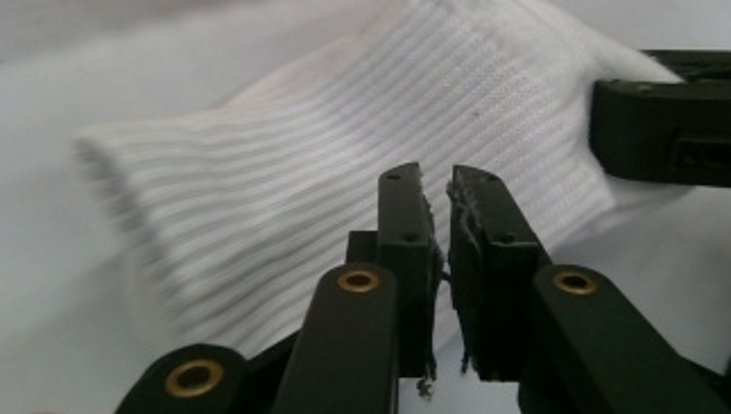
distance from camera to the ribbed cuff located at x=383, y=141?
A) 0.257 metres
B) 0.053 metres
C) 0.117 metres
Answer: C) 0.117 metres
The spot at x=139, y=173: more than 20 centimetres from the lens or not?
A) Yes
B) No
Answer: B) No
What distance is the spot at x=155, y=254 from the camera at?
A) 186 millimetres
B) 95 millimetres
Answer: B) 95 millimetres
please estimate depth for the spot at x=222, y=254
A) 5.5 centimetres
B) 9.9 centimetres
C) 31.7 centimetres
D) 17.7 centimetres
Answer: B) 9.9 centimetres
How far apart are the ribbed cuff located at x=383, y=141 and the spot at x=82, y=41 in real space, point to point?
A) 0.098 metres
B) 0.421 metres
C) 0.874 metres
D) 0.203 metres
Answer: A) 0.098 metres
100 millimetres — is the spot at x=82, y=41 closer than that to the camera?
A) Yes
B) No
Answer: B) No
